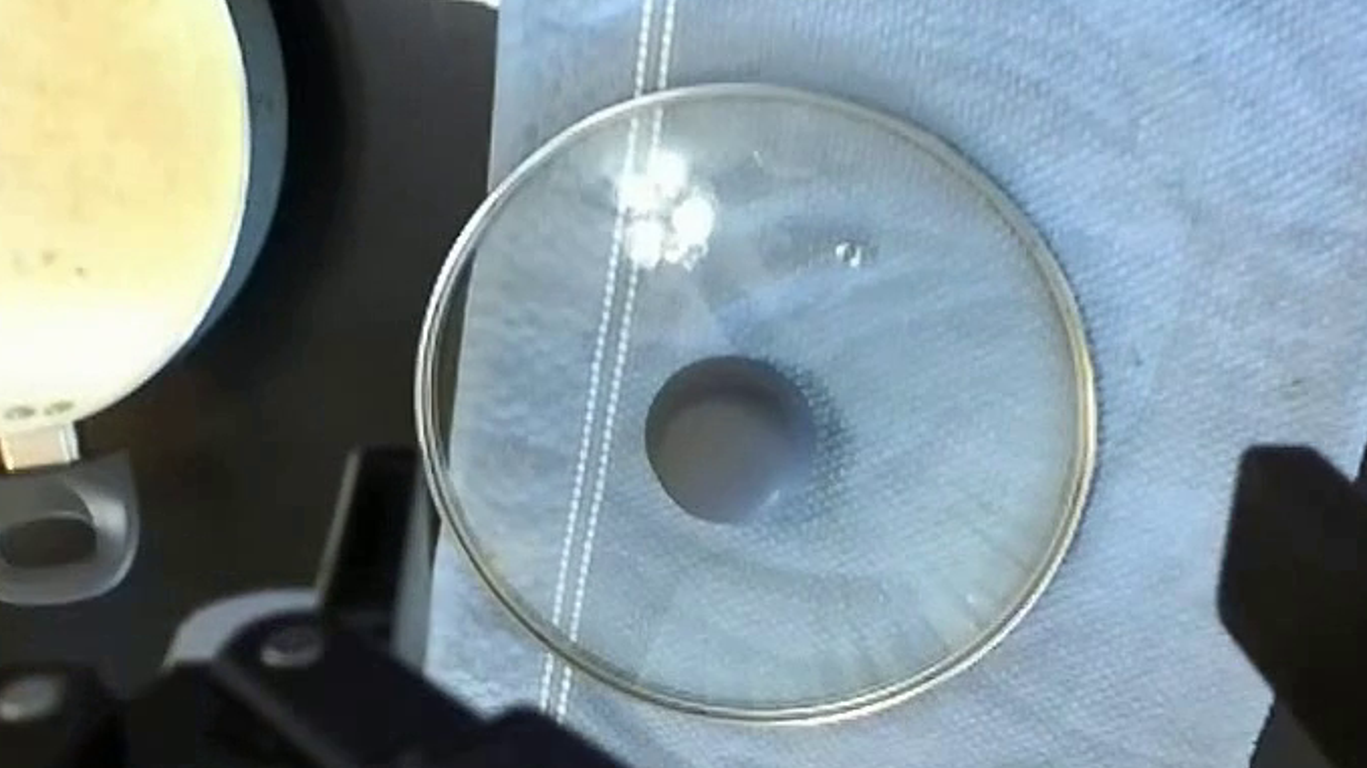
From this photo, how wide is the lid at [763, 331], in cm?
The lid at [763, 331] measures 26.8 centimetres across.

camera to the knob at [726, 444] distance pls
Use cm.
In camera coordinates, the knob at [726, 444] has a depth of 53.3 centimetres.

